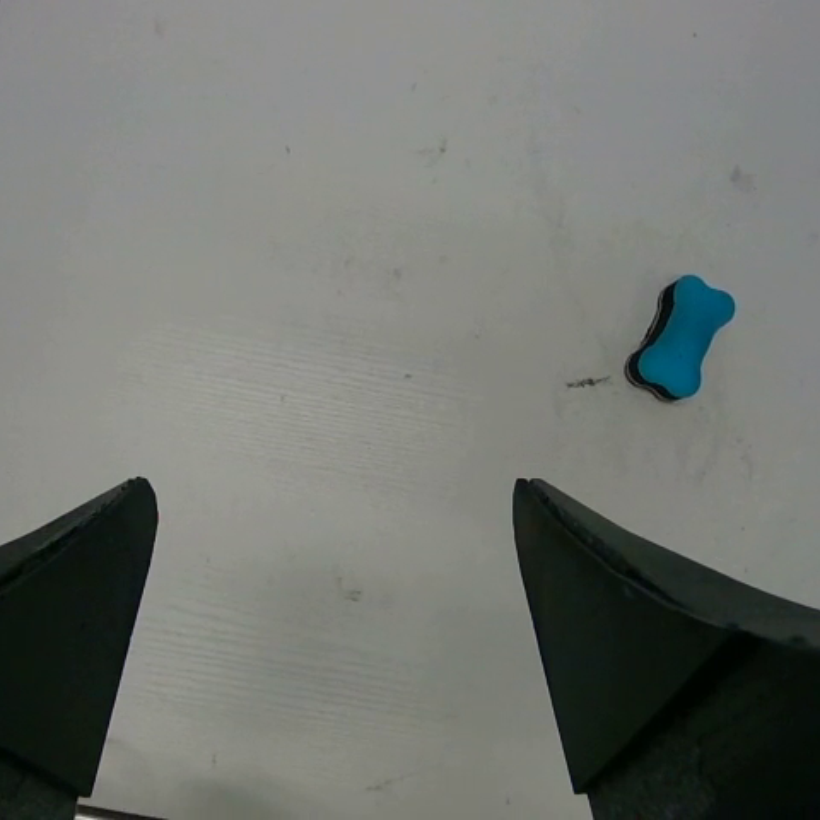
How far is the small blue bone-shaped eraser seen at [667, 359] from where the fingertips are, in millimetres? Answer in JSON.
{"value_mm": 304}
